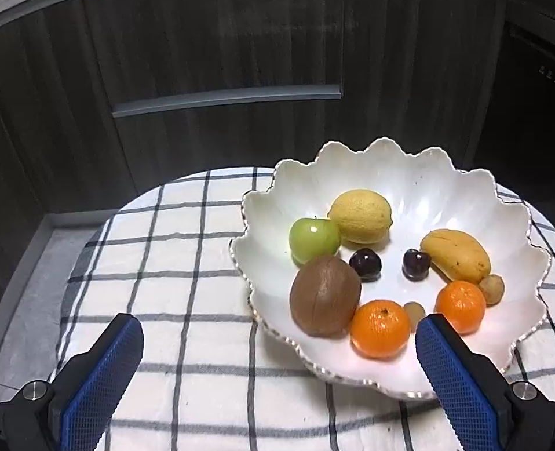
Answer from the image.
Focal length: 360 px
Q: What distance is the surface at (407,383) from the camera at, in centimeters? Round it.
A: 24 centimeters.
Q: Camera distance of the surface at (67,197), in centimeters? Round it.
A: 101 centimeters.
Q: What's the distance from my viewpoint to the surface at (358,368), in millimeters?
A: 256 millimeters.
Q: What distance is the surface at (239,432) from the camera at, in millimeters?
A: 239 millimeters.
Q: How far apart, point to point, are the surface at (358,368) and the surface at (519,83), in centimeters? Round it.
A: 75 centimeters.
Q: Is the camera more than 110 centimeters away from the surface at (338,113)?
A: No.
